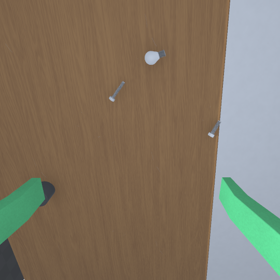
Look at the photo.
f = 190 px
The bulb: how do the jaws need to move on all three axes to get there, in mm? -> 17 mm right, 84 mm up and 274 mm forward
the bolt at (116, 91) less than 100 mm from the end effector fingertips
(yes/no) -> No
